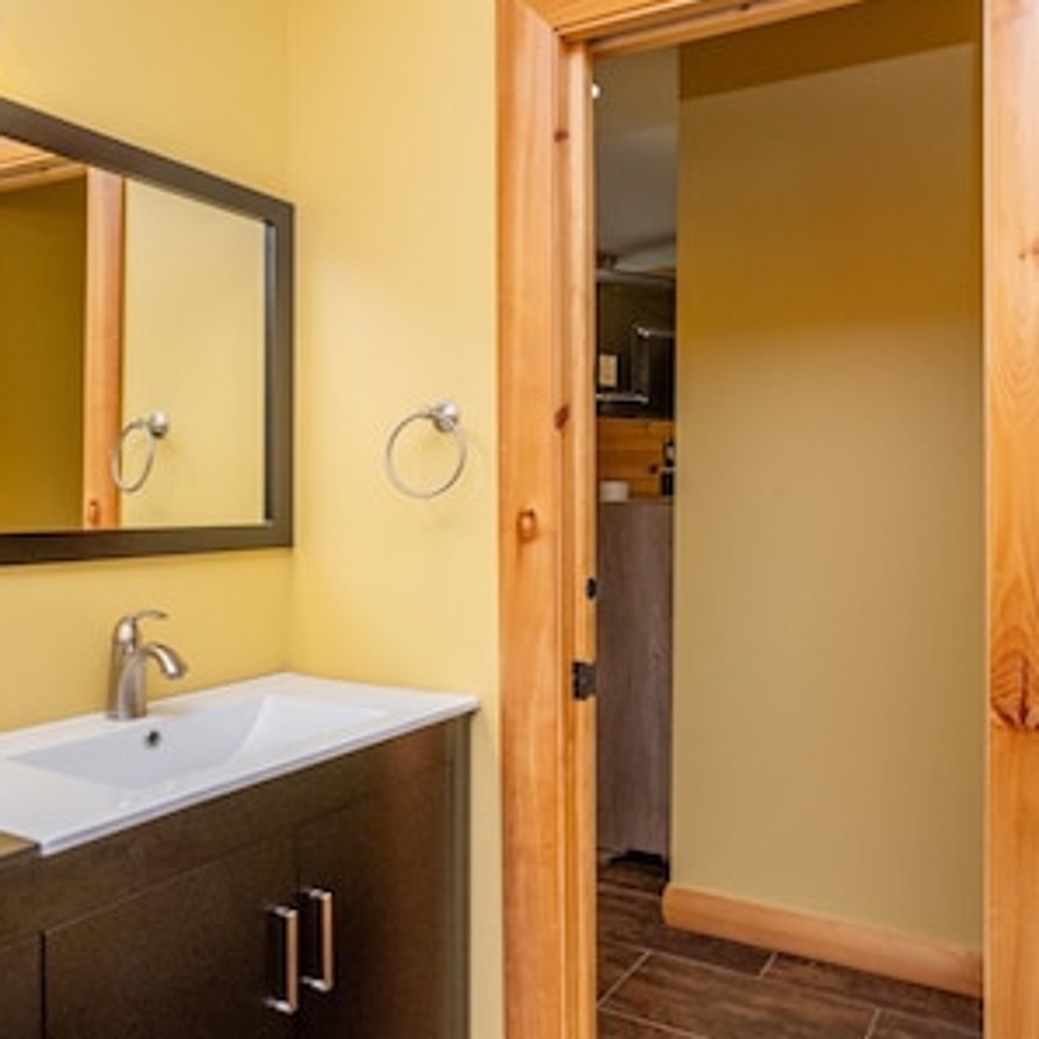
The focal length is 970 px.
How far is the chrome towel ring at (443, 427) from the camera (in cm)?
174.3
